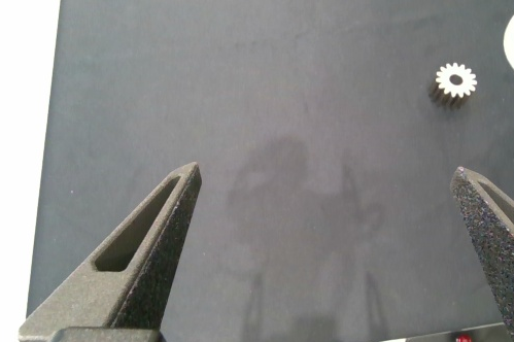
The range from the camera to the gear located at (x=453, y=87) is 35.2 centimetres.
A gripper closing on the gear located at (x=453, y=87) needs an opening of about 3.9 centimetres.
